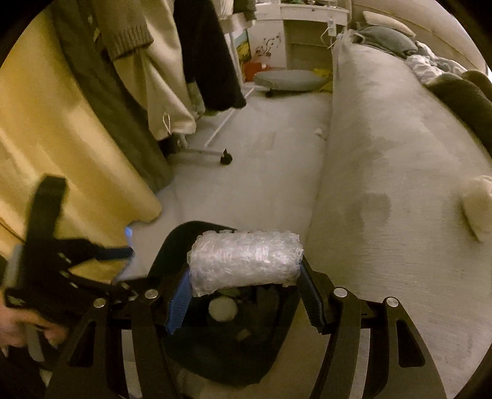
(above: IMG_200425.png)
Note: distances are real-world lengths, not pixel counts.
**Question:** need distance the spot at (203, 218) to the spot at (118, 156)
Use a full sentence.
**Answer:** Going straight from the spot at (203, 218) to the spot at (118, 156) covers 35.0cm.

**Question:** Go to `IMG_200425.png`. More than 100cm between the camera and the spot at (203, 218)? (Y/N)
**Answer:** N

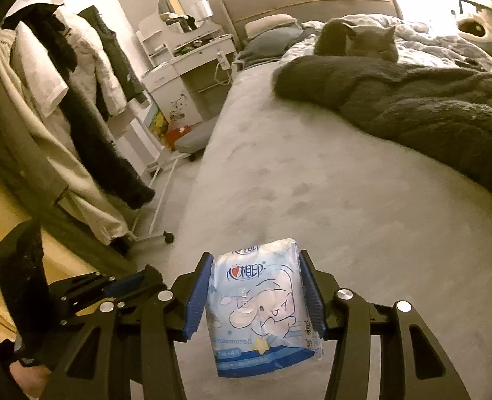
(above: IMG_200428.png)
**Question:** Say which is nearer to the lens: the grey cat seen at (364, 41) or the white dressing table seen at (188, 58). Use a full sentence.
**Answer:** Weighing the grey cat seen at (364, 41) against the white dressing table seen at (188, 58) for camera distance, the nearer is the grey cat.

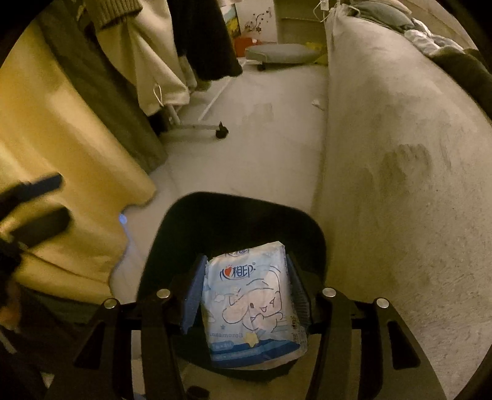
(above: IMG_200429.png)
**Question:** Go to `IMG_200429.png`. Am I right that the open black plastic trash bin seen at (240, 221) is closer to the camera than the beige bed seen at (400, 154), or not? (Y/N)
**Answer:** N

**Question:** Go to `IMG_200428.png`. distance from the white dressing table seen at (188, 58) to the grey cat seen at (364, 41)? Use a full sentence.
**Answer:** The real-world distance between the white dressing table seen at (188, 58) and the grey cat seen at (364, 41) is approximately 141.3cm.

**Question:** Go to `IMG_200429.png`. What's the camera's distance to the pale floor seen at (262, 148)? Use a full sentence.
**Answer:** The scene depth at the pale floor seen at (262, 148) is 64.2cm.

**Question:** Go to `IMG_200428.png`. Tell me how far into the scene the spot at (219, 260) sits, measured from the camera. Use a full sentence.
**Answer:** The picture puts the spot at (219, 260) at a depth of 11.4cm.

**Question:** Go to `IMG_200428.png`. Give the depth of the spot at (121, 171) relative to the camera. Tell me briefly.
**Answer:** The depth of the spot at (121, 171) is 59.3cm.

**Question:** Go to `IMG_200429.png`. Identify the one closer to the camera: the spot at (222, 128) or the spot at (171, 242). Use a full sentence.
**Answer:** Of the spot at (222, 128) and the spot at (171, 242), the lower depth value goes to the spot at (171, 242).

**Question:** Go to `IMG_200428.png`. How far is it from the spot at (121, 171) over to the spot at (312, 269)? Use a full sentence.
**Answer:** The vector from the spot at (121, 171) to the spot at (312, 269) has a length of 68.0cm.

